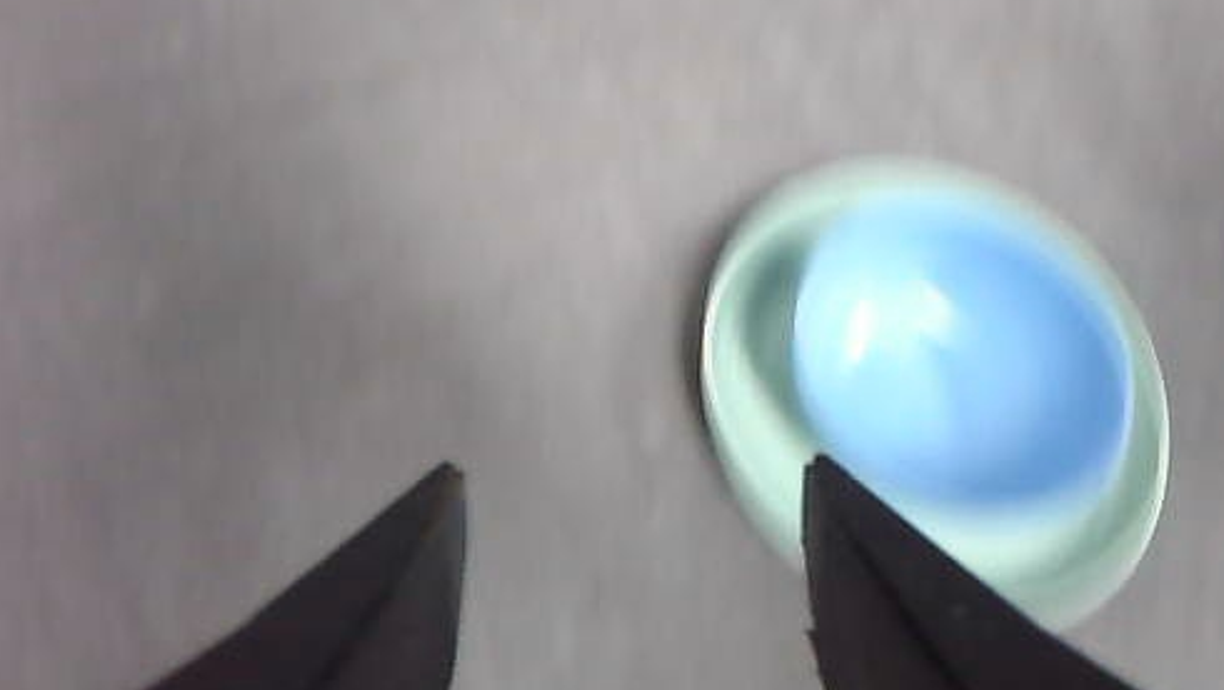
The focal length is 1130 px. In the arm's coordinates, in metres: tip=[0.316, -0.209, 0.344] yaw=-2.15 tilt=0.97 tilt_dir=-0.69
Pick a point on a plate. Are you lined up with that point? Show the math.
Plate: pixel (750, 368)
Where the gripper would land if it went straight down: below the image
Error right in the image ≈ 0.094 m
Error up in the image ≈ 0.174 m
Image right, in the arm's axes = (cos(yaw), sin(yaw)) = (cos(-2.15), sin(-2.15)) = (-0.547, -0.837)
Image up, in the arm's axes = (-sin(yaw), cos(yaw)) = (0.837, -0.547)
Move = error right * image right + error up * image up = 0.094 * (-0.547, -0.837) + 0.174 * (0.837, -0.547) = (0.094, -0.174) m
New position = tip + move = (0.316, -0.209) + (0.094, -0.174) = (0.410, -0.383) m
Length of the move = sqrt(0.094^2 + (-0.174)^2) = 0.198 m
Lined up (within 0.02 m)? 0.198 >= 0.02, so no
